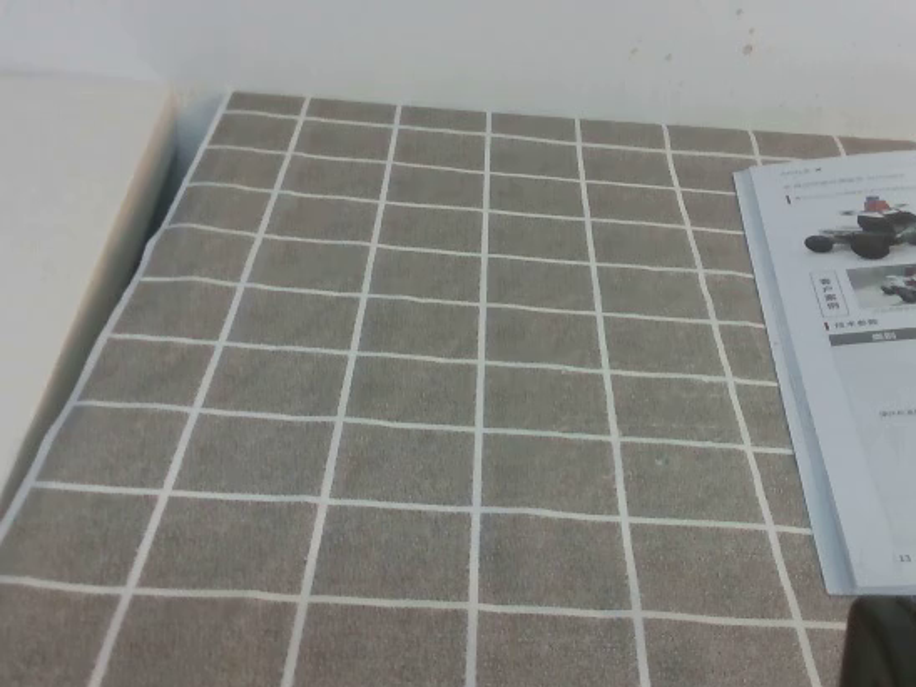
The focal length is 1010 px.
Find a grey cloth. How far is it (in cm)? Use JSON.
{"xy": [417, 470], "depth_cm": 35.9}
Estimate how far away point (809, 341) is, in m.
0.45
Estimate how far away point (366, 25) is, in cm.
55.4
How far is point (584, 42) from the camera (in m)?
0.57
